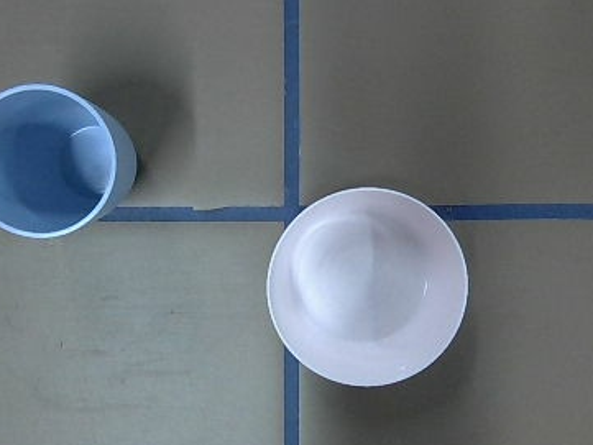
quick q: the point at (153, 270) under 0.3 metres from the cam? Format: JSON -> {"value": false}
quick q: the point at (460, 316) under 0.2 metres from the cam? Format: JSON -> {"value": false}
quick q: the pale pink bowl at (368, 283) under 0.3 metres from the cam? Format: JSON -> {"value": false}
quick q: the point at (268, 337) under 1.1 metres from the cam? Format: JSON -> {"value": true}
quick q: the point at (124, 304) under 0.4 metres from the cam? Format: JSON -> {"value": false}
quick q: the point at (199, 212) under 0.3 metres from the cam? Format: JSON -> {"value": false}
